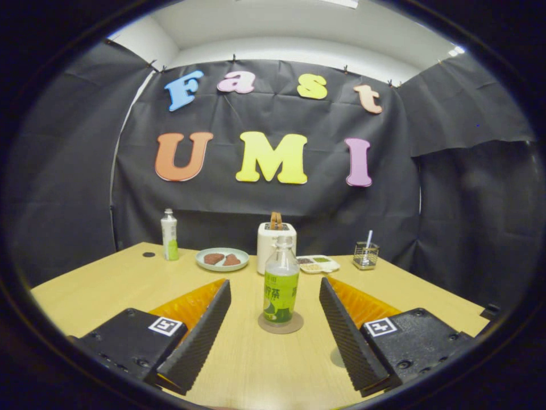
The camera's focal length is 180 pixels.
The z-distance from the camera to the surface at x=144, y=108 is 719 millimetres.
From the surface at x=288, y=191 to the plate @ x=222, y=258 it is 429 millimetres.
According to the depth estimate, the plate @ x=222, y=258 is 638 millimetres from the camera.
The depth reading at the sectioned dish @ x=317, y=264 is 609 millimetres.
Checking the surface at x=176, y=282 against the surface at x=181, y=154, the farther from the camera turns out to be the surface at x=181, y=154.
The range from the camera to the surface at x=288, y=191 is 811 millimetres.
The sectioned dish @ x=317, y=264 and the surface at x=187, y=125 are 938 millimetres apart.
